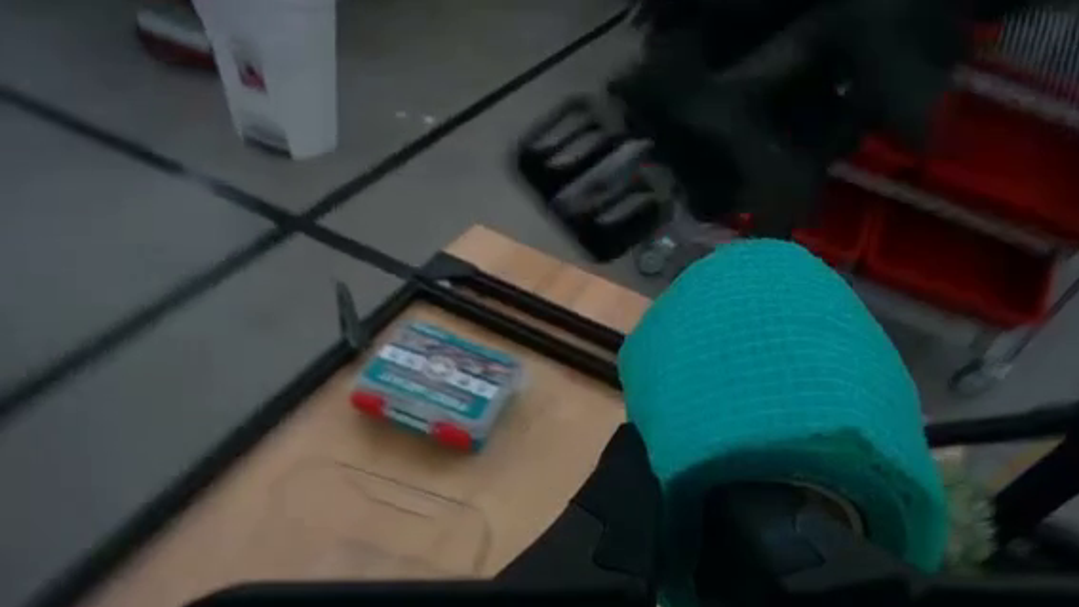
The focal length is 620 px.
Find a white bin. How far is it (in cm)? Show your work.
Pixel: (273, 37)
Edges: (223, 79), (335, 79)
Apparent span = 335 - 223 = 112 px
Real span ≈ 35.8 cm
Depth = focal length * real span / apparent span = 620 * 35.8 / 112 = 198.2 cm
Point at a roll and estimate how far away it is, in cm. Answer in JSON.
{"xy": [767, 383], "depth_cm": 9.2}
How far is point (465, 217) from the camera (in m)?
2.197
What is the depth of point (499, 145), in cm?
260.6
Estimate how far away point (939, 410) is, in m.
2.033
